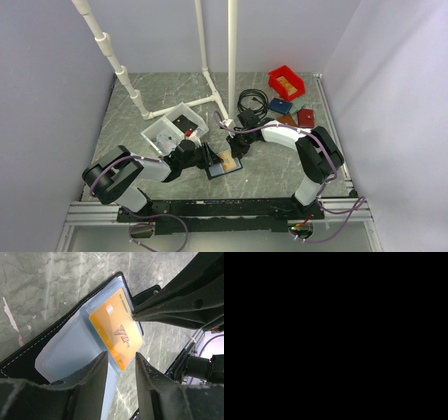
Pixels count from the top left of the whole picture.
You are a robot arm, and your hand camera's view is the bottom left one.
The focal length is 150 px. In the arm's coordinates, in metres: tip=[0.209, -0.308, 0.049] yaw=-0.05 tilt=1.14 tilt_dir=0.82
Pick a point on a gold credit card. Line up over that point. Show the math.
Gold credit card: pixel (118, 331)
Where the gripper would land: (94, 349)
Offset right in the picture ≈ 0.017 m
Offset up in the picture ≈ 0.022 m
Picture right, in the arm's axes = (cos(yaw), sin(yaw)) = (cos(-0.05), sin(-0.05)) = (0.999, -0.050)
Picture up, in the arm's axes = (-sin(yaw), cos(yaw)) = (0.050, 0.999)
Move = offset right * picture right + offset up * picture up = 0.017 * (0.999, -0.050) + 0.022 * (0.050, 0.999) = (0.018, 0.021) m
Target = tip + move = (0.209, -0.308) + (0.018, 0.021) = (0.227, -0.287) m
Length of the move = sqrt(0.018^2 + 0.021^2) = 0.028 m
Lined up already (within 0.02 m)? 0.028 >= 0.02, so no
